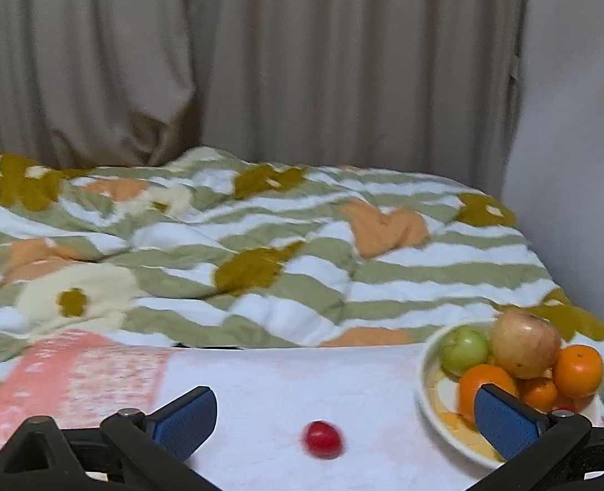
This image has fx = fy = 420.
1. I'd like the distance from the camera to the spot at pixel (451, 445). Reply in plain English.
It's about 330 mm away.
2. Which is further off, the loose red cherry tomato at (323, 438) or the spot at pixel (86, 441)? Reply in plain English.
I think the loose red cherry tomato at (323, 438).
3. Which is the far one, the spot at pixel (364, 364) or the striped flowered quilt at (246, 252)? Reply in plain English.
Probably the striped flowered quilt at (246, 252).
